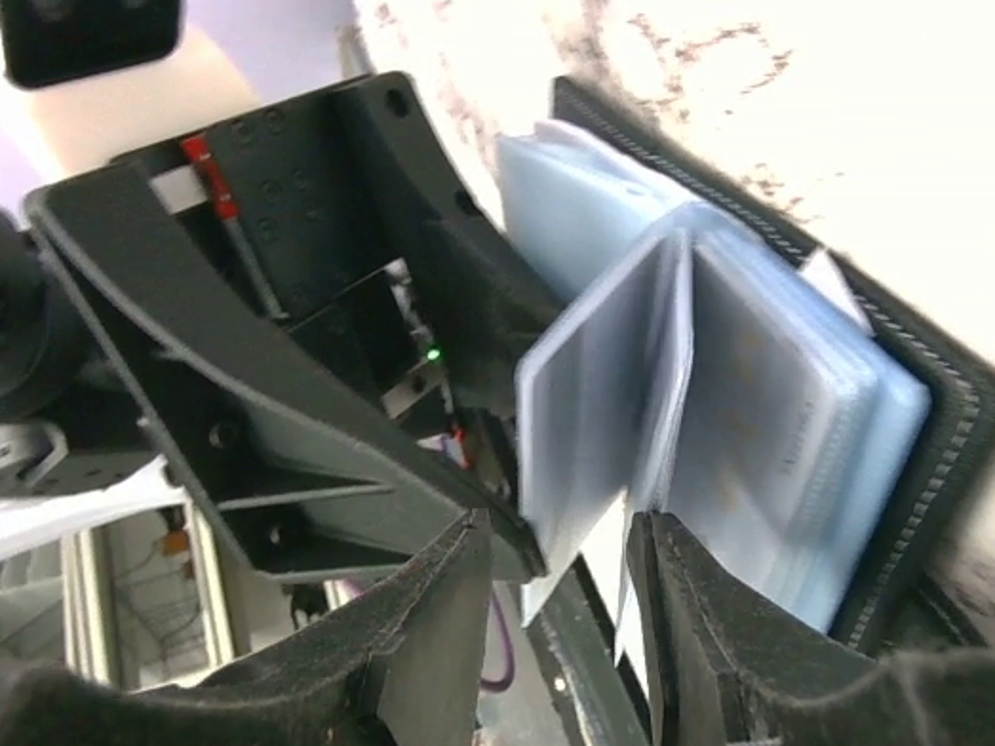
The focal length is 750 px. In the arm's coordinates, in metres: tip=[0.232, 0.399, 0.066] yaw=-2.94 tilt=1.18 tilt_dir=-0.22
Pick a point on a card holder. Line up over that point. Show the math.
Card holder: at (969, 396)
Spot straight below the gripper: (740, 480)
Gap right in the picture ~ 0.046 m
Gap up in the picture ~ 0.039 m
Picture right, in the arm's axes = (cos(yaw), sin(yaw)) = (cos(-2.94), sin(-2.94)) = (-0.980, -0.200)
Picture up, in the arm's axes = (-sin(yaw), cos(yaw)) = (0.200, -0.980)
Move = gap right * picture right + gap up * picture up = 0.046 * (-0.980, -0.200) + 0.039 * (0.200, -0.980) = (-0.037, -0.047) m
Goal = tip + move = (0.232, 0.399) + (-0.037, -0.047) = (0.195, 0.352) m
Length of the move = sqrt((-0.037)**2 + (-0.047)**2) = 0.060 m
Lined up before the move (within 0.02 m)? 0.060 >= 0.02, so no
